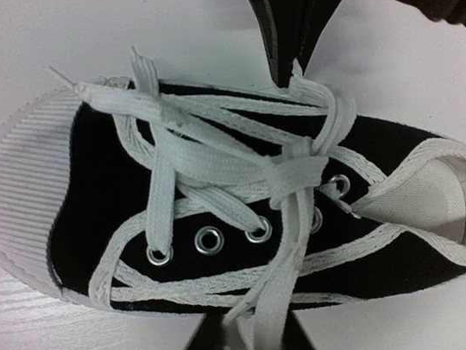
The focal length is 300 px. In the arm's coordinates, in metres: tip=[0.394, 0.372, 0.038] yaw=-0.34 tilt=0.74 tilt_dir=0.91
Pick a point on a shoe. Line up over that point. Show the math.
Shoe: at (153, 197)
Where the gripper would land: (226, 297)
Error right in the image ≈ -0.032 m
Error up in the image ≈ 0.041 m
Image right, in the arm's axes = (cos(yaw), sin(yaw)) = (cos(-0.34), sin(-0.34)) = (0.943, -0.333)
Image up, in the arm's axes = (-sin(yaw), cos(yaw)) = (0.333, 0.943)
Move = error right · image right + error up · image up = -0.032 · (0.943, -0.333) + 0.041 · (0.333, 0.943) = (-0.017, 0.049) m
Target = tip + move = (0.394, 0.372) + (-0.017, 0.049) = (0.377, 0.421) m
Length of the move = √((-0.017)² + 0.049²) = 0.052 m
Lined up to begin with (within 0.02 m)? 0.052 ≥ 0.02, so no
